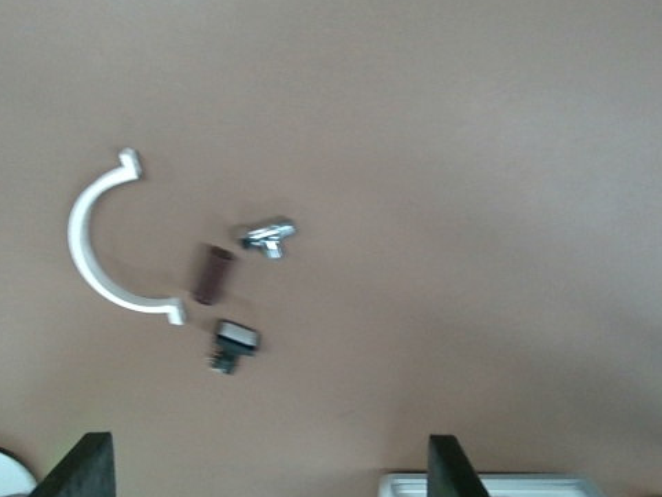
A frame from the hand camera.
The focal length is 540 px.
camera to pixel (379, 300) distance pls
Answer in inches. Looks like 24.9 in.
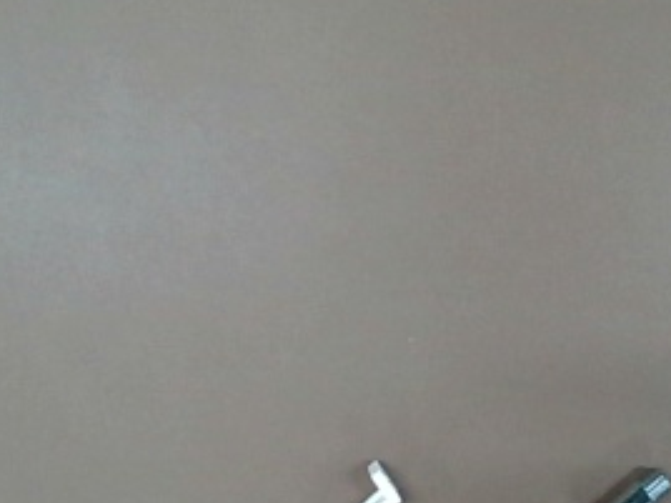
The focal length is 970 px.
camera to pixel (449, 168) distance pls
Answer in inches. Looks like 24.7 in.
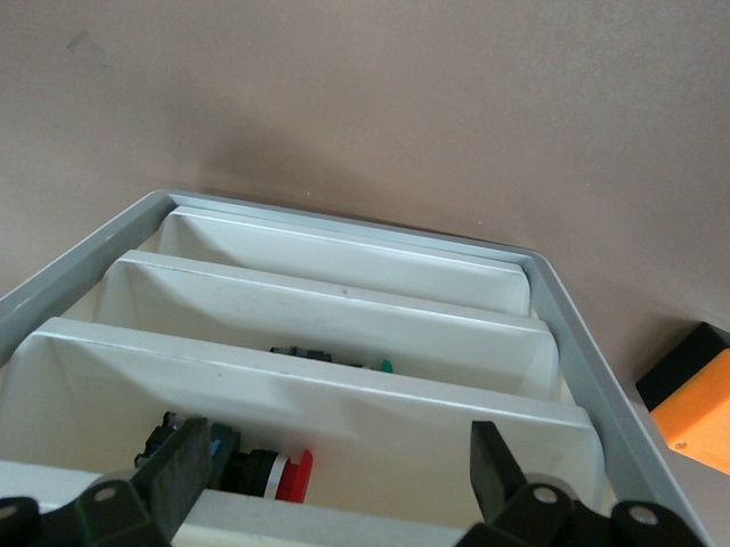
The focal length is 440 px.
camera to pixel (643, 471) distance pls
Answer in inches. Looks like 6.6 in.
